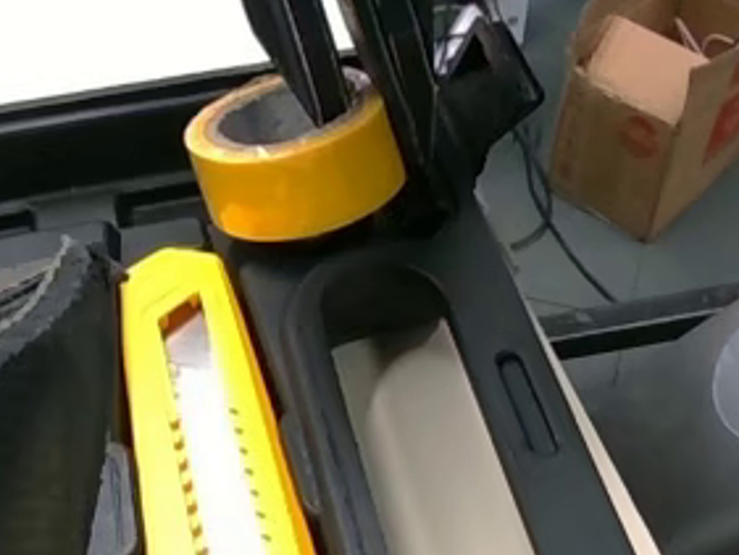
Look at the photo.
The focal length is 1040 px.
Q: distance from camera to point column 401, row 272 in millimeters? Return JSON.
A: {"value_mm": 230}
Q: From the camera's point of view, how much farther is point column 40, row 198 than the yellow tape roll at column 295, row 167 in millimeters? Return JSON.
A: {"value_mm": 42}
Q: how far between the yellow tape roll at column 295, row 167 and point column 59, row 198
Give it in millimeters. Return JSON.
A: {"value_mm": 75}
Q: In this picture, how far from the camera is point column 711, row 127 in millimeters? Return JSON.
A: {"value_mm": 1256}
